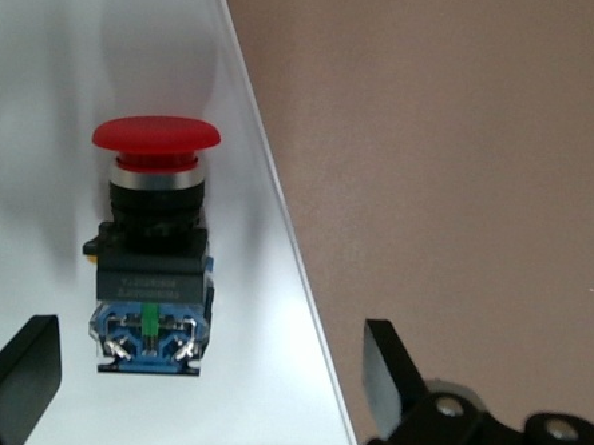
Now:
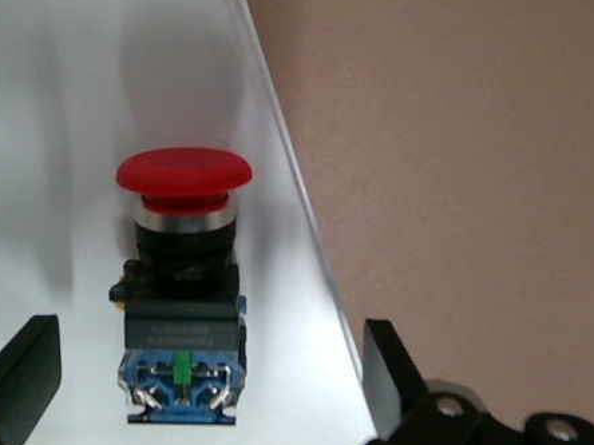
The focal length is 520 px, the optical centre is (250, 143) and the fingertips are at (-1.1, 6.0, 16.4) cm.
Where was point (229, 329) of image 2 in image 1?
[194, 283]
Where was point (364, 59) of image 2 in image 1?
[342, 50]
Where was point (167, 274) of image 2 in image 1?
[138, 230]
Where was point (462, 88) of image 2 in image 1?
[438, 81]
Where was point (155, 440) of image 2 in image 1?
[124, 391]
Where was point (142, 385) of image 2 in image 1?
[112, 336]
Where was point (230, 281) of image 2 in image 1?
[198, 240]
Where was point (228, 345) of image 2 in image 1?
[193, 298]
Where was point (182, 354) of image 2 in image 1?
[150, 307]
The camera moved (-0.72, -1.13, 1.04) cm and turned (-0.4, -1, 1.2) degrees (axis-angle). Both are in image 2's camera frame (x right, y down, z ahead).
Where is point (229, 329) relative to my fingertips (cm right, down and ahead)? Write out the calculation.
Match in image 1: (194, 283)
Lens distortion: small
Without the rotation = (194, 283) rotated by (0.4, 1, -1.2) degrees = (206, 280)
Disparity in y = 280 - 329 = -49 px
Pixels from centre = 280 - 143 = 137 px
Depth = (focal length * move down - pixels from centre * move ahead) / disparity = (520 * (-1.13) - 137 * 1.04) / (-49) = (-587.6 - 142.48) / (-49) = -730.08 / (-49) = 14.9 cm
Right of the camera = (x - centre x) * depth / focal length = (229 - 250) * 14.9 / 520 = -0.6 cm
Down from the camera = (y - centre y) * depth / focal length = (329 - 143) * 14.9 / 520 = 5.3 cm
Offset = (right, down, depth) - fingertips = (-0.6, 5.3, 14.9) - (-1.1, 6.0, 16.4) = (0.5, -0.7, -1.5) cm
Between the fingers? yes
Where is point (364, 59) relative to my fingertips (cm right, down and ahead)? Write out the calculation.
Match in image 1: (342, 50)
Lens distortion: small
Without the rotation = (342, 50) rotated by (0.4, 1, -1.2) degrees = (349, 44)
Disparity in x = 349 - 364 = -15 px
Pixels from centre = 349 - 250 = 99 px
Depth = (focal length * move right - pixels from centre * move ahead) / disparity = (520 * (-0.72) - 99 * 1.04) / (-15) = (-374.4 - 102.96) / (-15) = -477.36 / (-15) = 31.8 cm
Right of the camera = (x - centre x) * depth / focal length = (364 - 250) * 31.8 / 520 = 7.0 cm
Down from the camera = (y - centre y) * depth / focal length = (59 - 143) * 31.8 / 520 = -5.1 cm
Offset = (right, down, depth) - fingertips = (7.0, -5.1, 31.8) - (-1.1, 6.0, 16.4) = (8.1, -11.1, 15.4) cm
Between the fingers? no
